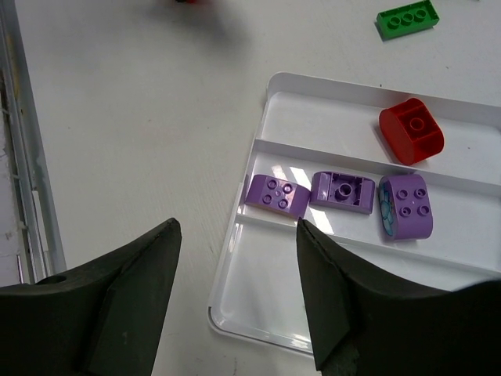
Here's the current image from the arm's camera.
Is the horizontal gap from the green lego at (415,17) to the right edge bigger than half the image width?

No.

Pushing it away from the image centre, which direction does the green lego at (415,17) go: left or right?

Right.

